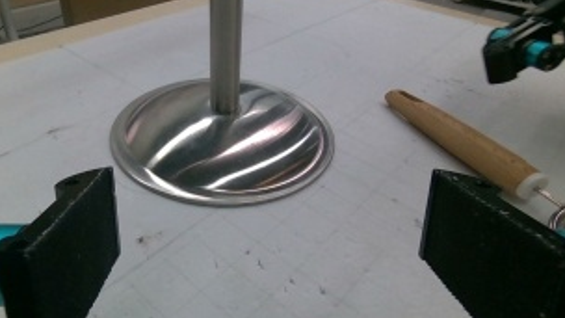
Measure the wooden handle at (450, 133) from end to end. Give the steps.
Real span ≈ 12.0 cm
Edges: (387, 93), (537, 189)
Span in the image = sqrt((537 - 387)^2 + (189 - 93)^2) = 178 px
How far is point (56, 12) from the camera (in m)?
2.254
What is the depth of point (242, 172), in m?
0.236
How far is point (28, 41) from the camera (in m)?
0.386
